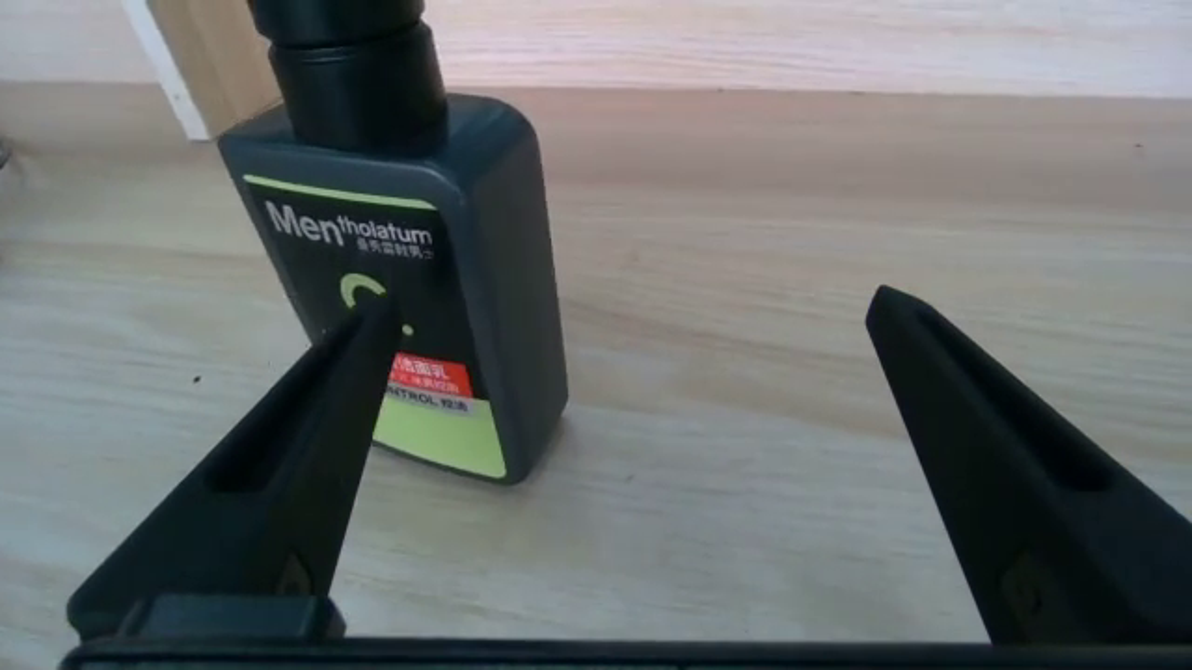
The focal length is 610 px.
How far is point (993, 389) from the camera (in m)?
0.089
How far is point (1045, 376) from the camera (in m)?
0.198
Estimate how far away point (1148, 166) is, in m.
0.288
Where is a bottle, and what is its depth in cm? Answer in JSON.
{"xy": [386, 168], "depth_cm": 11.5}
